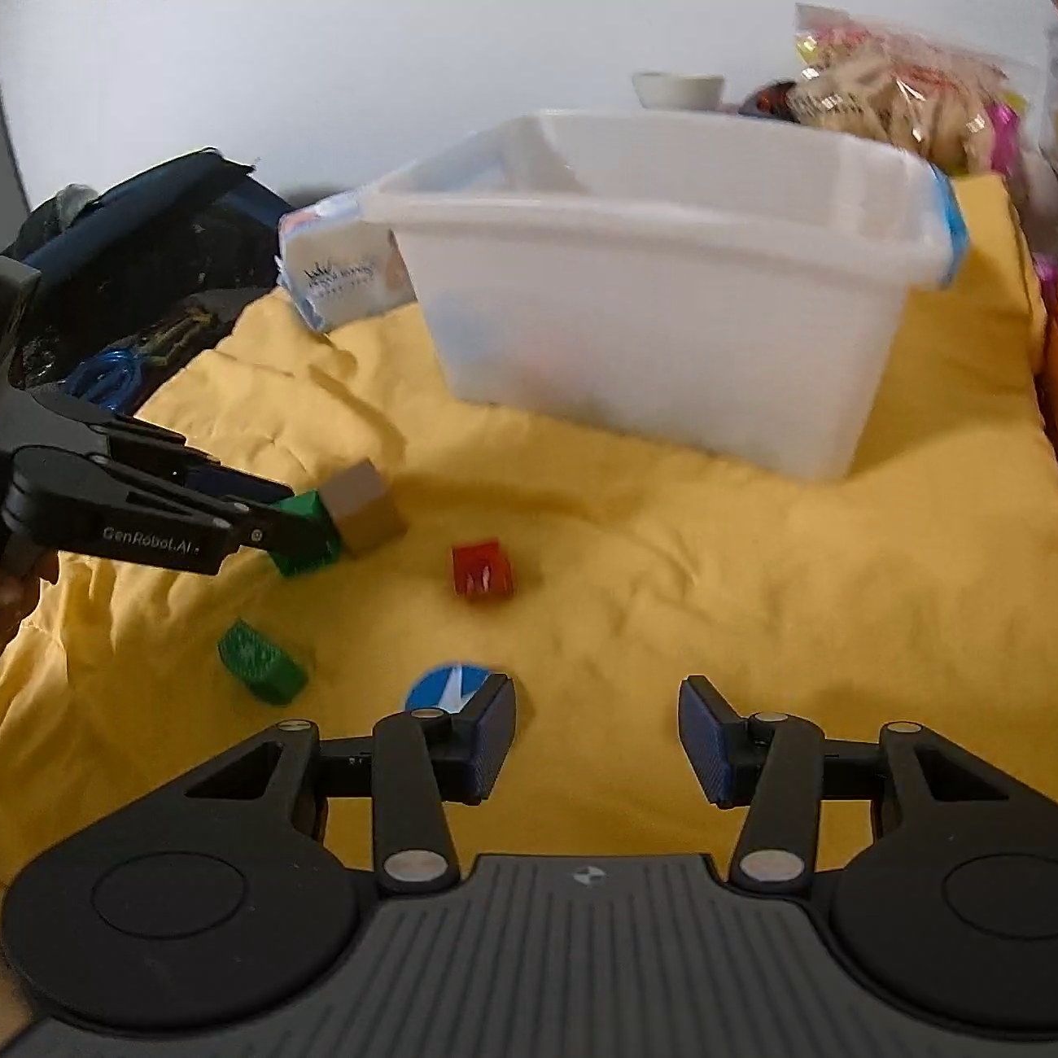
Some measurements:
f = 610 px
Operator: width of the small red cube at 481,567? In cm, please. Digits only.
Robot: 2.4
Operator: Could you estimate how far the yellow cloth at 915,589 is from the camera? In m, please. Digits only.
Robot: 0.235
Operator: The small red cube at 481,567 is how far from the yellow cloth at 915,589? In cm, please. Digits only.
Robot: 18.2
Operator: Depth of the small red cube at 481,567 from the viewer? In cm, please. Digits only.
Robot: 23.9
